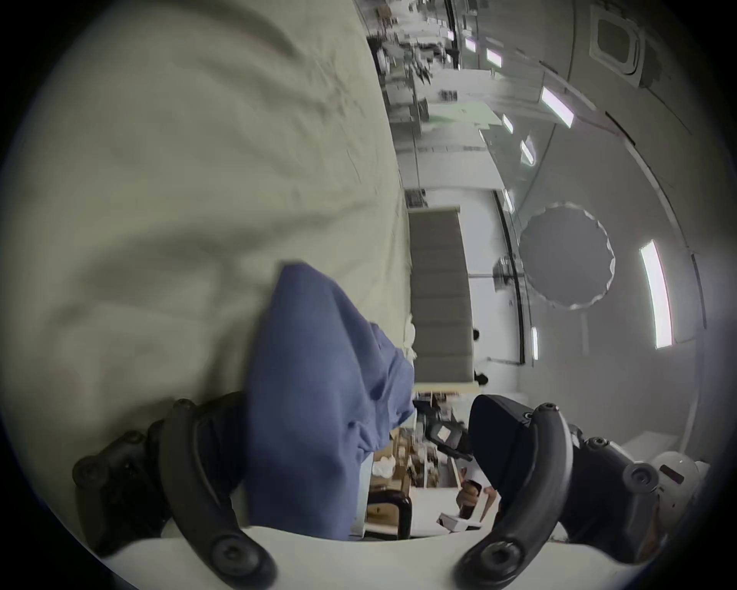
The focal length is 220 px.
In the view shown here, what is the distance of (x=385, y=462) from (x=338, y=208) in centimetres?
181.5

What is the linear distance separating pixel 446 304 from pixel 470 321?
0.164 meters

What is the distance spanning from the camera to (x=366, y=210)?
0.306 m

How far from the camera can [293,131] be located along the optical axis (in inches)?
4.39

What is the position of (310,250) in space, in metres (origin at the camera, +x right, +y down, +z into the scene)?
(-0.040, -0.031, 0.144)

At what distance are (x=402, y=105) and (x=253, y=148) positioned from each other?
203.41 inches

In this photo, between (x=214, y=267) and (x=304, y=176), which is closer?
(x=214, y=267)

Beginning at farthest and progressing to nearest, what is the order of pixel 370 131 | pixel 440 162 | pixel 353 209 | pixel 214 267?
pixel 440 162
pixel 370 131
pixel 353 209
pixel 214 267

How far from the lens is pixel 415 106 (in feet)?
8.676

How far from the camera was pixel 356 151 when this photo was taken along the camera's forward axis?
0.260 metres

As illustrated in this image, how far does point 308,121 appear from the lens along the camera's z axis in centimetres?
12.9

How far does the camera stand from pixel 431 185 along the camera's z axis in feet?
8.834

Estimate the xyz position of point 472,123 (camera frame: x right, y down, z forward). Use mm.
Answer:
(1784, -2958, 2682)

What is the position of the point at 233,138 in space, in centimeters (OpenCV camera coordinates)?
(-6.0, -7.0, 6.7)

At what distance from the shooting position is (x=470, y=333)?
1.083m

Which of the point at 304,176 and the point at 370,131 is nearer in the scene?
the point at 304,176

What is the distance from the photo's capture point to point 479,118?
2.611 m

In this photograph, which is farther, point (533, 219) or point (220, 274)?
point (533, 219)

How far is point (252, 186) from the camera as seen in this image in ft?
0.278

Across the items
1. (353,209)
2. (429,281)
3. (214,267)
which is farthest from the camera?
(429,281)

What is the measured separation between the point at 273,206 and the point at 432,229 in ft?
4.490

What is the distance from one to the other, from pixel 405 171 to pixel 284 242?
3.397 m

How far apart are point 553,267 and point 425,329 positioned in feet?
3.697
